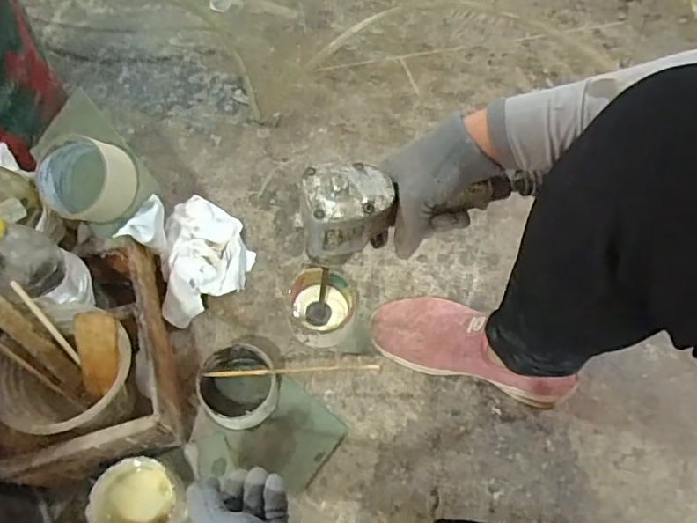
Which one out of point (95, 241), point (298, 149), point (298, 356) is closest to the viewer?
point (95, 241)

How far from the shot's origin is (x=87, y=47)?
2.888ft

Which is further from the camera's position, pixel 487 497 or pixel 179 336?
pixel 179 336

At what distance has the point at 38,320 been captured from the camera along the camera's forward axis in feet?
1.548

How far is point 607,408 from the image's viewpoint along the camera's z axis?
0.614 m

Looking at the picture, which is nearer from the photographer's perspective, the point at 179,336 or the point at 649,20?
the point at 179,336

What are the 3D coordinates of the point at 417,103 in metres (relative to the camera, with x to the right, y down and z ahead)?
(0.110, -0.252, 0.834)

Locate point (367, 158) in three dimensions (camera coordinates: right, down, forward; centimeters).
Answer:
(2.8, -15.4, 78.0)

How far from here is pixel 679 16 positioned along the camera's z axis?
983 millimetres

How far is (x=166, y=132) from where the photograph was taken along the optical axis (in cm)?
79.0

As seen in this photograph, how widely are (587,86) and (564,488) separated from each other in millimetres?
432

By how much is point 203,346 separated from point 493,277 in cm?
37.8

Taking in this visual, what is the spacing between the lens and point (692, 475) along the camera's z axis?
584mm

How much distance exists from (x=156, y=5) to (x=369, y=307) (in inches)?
27.04

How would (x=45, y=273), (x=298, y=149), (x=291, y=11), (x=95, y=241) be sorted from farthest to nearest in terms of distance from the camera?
(x=291, y=11) > (x=298, y=149) > (x=95, y=241) > (x=45, y=273)

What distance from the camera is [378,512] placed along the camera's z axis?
551 millimetres

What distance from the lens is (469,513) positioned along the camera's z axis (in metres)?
0.553

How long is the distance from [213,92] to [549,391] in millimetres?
650

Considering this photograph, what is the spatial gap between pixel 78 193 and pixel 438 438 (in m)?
0.485

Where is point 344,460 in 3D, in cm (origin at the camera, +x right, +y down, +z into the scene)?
(-0.4, 21.8, 57.4)

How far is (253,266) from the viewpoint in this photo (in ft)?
2.245

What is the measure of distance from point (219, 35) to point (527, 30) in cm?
53.6
